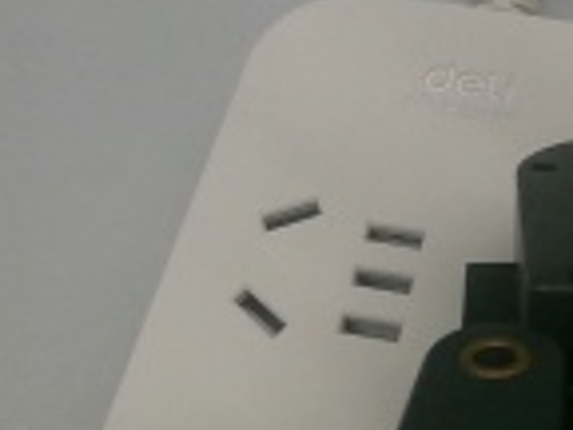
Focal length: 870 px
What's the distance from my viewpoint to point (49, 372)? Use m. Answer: about 0.153 m
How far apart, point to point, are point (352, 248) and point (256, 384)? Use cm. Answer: about 2.1 cm
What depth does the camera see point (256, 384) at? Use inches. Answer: about 4.5 in
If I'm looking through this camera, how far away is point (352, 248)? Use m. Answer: about 0.118 m
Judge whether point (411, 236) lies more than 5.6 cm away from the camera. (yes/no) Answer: yes
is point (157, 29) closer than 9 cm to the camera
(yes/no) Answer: no
